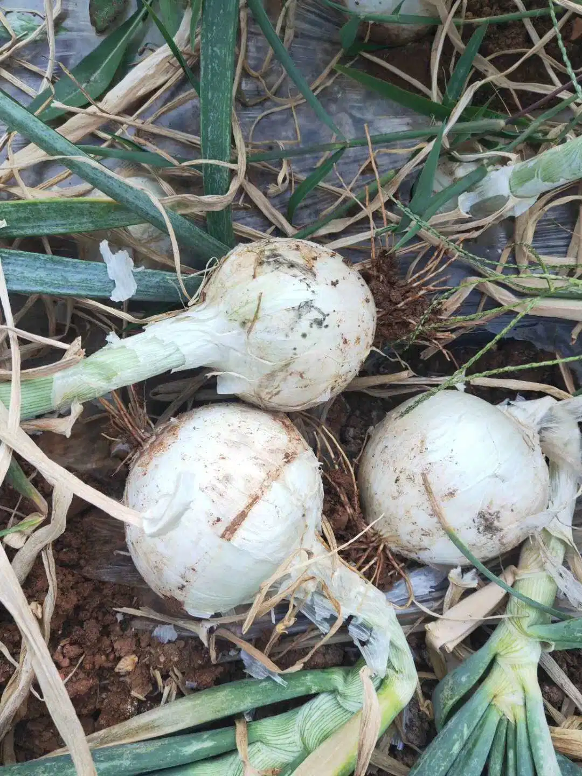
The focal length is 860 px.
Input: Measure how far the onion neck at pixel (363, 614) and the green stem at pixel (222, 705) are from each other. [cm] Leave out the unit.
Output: 8
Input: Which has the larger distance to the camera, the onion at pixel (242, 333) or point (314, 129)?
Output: point (314, 129)
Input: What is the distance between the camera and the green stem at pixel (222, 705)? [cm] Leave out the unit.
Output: 39
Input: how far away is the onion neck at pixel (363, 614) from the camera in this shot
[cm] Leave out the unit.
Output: 40
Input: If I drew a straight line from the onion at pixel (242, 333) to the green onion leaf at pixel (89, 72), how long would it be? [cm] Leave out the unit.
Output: 16
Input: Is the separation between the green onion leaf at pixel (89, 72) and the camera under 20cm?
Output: no
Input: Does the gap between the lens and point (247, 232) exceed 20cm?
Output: yes
